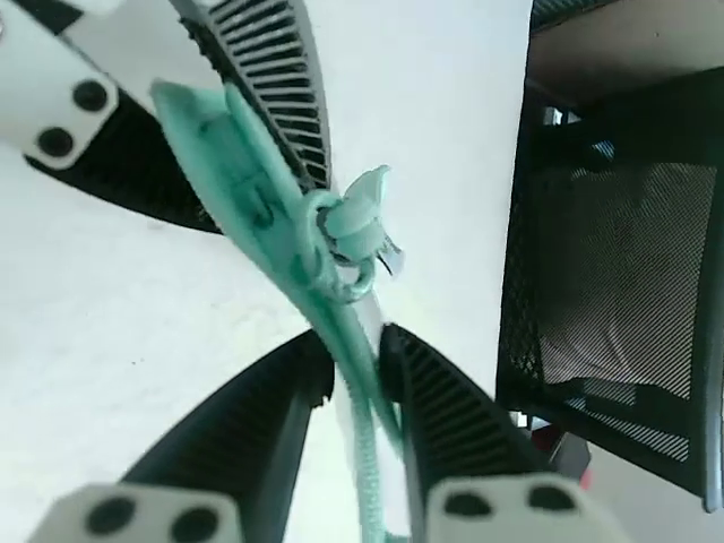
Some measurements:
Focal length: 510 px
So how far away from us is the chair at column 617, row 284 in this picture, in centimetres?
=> 65 cm
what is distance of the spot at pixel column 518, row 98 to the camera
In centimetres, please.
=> 53 cm
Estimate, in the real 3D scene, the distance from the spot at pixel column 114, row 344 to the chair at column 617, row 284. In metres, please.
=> 0.58 m
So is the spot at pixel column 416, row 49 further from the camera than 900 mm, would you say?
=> no
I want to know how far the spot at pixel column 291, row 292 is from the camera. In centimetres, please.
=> 12 cm
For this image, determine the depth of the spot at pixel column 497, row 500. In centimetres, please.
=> 8 cm
